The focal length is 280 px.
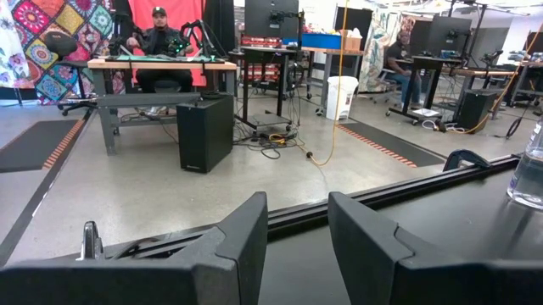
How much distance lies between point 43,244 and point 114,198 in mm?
469

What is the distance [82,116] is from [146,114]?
53.92 inches

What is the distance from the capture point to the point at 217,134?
226.8cm

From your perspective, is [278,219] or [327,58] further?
[327,58]

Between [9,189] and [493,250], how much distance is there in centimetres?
260.6

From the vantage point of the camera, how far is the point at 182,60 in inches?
86.59

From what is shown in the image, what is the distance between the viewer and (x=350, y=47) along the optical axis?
344.5cm

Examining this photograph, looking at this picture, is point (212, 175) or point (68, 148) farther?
point (68, 148)

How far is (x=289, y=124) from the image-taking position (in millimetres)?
3290

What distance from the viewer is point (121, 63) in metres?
2.011

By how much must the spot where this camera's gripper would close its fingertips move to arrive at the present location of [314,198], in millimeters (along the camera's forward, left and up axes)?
(1861, -280, -292)

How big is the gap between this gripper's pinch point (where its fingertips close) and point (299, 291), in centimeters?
21.2

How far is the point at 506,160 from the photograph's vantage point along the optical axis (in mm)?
613

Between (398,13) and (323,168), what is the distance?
3798mm

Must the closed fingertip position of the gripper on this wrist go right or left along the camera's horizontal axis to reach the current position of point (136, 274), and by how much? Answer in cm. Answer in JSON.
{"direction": "left", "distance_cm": 2.8}

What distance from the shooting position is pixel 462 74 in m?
3.559

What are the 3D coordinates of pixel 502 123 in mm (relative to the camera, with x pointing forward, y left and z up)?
(4058, -3419, 478)

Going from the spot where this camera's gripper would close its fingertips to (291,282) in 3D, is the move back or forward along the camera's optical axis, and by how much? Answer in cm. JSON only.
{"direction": "forward", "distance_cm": 18.4}

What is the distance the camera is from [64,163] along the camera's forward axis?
2259mm

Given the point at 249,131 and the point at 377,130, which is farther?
the point at 377,130

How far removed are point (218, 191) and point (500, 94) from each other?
387.6 centimetres

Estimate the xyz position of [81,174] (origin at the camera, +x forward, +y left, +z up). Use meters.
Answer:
(2.109, 1.487, -0.146)

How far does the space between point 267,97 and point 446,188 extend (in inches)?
134.28

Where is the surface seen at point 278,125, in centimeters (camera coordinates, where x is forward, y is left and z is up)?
(326.6, -5.8, 34.9)

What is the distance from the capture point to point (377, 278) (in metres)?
0.067

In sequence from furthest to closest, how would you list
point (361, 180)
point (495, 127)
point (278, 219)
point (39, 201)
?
point (495, 127)
point (361, 180)
point (39, 201)
point (278, 219)

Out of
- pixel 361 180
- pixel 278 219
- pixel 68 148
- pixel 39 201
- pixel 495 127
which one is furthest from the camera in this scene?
pixel 495 127
